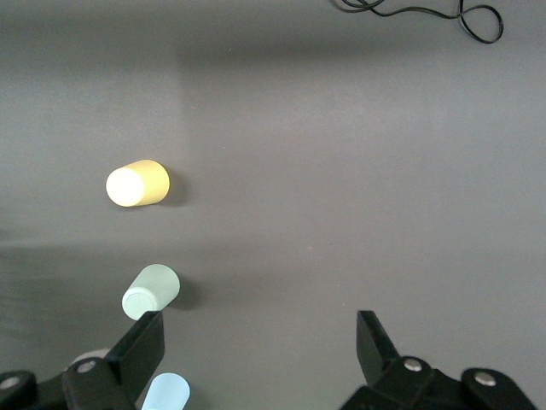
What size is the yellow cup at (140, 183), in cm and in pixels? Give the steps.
True size ≈ 10.3 cm
Endpoints: (106, 192), (168, 176)
Size in pixels = sqrt((168 - 106)^2 + (192 - 176)^2) = 64 px
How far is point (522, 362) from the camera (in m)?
0.624
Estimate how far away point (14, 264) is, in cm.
58.7
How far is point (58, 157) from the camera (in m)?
0.556
